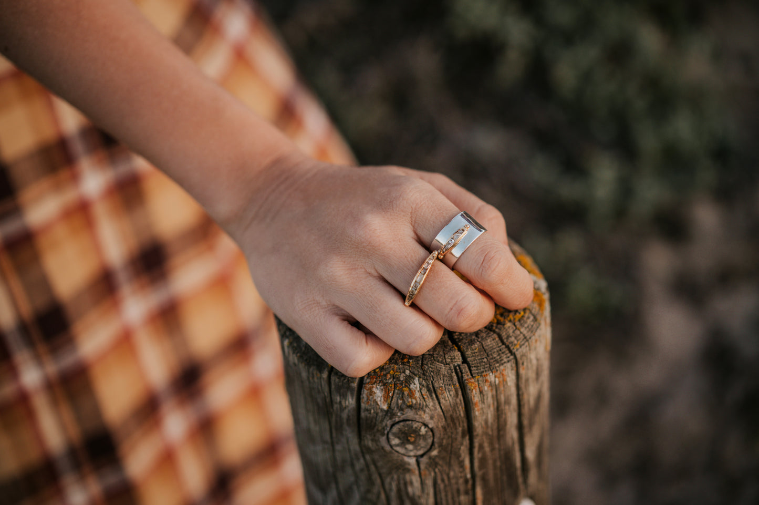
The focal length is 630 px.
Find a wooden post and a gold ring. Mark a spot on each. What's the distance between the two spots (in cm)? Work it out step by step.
Wooden post: at (430, 416), depth ≈ 22.1 cm
Gold ring: at (420, 277), depth ≈ 21.1 cm
Gap across the image ≈ 4.9 cm
Depth gap = 22.1 − 21.1 = 1.0 cm
Distance = √(gap across the image² + depth gap²) = √(4.9² + 1.0²) = 5.0 cm
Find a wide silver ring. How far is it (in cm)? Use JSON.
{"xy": [464, 240], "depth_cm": 21.7}
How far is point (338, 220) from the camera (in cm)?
22.4
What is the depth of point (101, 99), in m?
0.238
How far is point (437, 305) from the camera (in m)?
0.215
